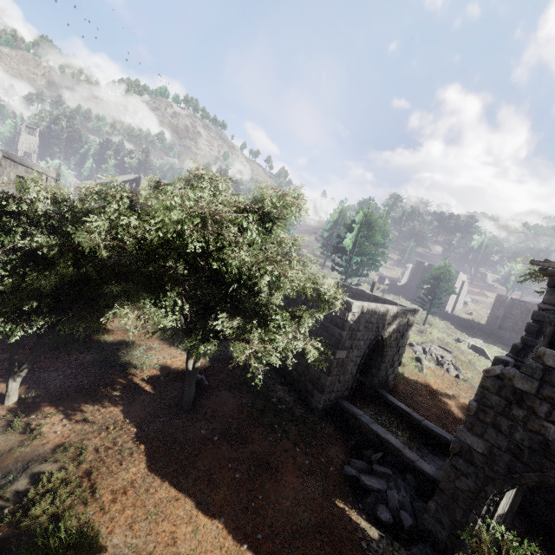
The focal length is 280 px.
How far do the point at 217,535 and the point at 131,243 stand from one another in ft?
24.3

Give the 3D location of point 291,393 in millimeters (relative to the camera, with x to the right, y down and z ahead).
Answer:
(664, 5371, 12875)

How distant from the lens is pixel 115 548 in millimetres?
5941

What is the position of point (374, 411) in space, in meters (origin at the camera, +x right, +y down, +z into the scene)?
(4.71, 6.52, 13.51)

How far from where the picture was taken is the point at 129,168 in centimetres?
7150

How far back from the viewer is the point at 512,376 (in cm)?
719

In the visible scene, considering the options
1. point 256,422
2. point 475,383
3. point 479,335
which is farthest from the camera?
point 479,335

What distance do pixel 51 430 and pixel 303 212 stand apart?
10.1 m

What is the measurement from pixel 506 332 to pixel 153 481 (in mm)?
41915

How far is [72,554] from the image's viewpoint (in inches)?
221

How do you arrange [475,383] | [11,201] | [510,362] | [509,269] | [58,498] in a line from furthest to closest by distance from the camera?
[509,269] > [475,383] > [510,362] > [11,201] > [58,498]

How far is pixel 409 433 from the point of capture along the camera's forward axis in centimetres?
1260

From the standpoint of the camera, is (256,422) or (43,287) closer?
(43,287)

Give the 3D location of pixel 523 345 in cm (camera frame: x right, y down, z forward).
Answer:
(825, 228, 931)

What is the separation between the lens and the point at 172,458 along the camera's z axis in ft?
26.5

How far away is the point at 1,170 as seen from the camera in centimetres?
1480

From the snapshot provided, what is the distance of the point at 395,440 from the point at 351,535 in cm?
408

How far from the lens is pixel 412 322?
48.7 ft

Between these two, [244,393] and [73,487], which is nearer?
[73,487]

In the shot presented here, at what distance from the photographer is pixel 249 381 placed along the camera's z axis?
480 inches

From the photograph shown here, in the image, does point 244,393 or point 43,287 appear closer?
point 43,287

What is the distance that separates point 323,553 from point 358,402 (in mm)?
7633

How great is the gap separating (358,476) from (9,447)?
35.4 feet
